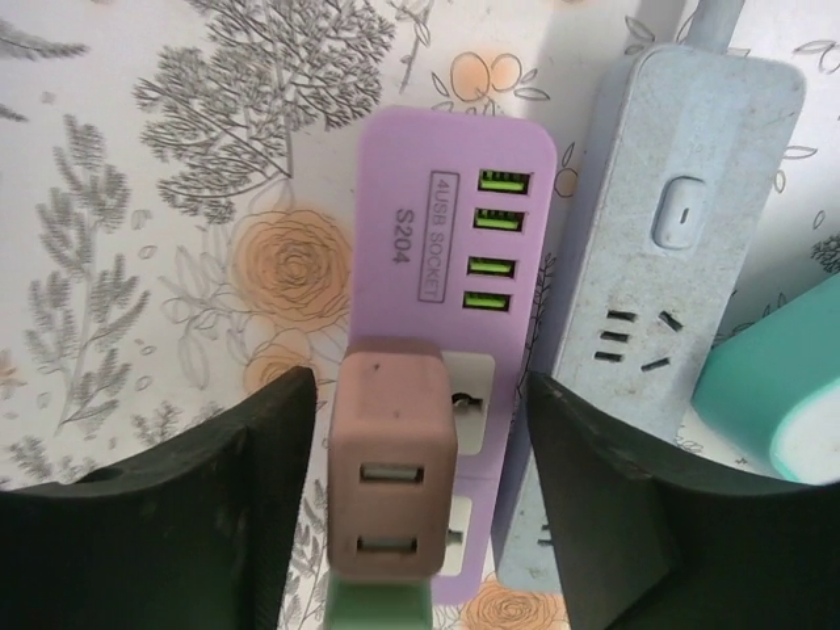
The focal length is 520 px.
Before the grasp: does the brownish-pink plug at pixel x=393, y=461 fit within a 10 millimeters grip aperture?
no
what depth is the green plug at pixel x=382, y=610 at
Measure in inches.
5 inches
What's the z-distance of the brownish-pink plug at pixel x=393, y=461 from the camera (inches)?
4 inches
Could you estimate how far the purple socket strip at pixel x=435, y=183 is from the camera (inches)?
5 inches
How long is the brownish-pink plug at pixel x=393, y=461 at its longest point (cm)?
6 centimeters
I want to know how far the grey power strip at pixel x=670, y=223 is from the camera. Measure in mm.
132 millimeters
